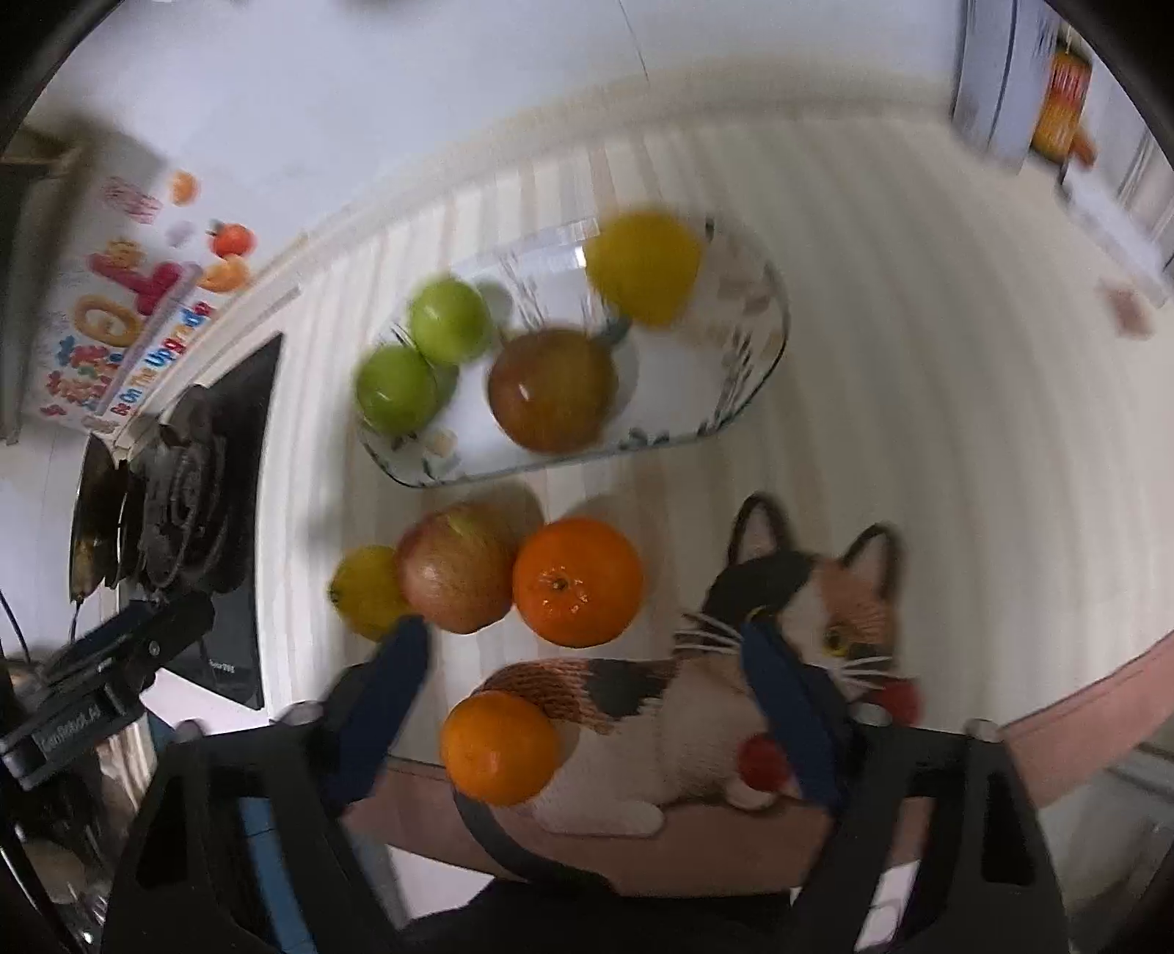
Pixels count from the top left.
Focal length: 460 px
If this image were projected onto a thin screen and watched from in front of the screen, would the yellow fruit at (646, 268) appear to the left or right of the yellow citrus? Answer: right
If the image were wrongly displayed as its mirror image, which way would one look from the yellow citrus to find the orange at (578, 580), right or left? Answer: left
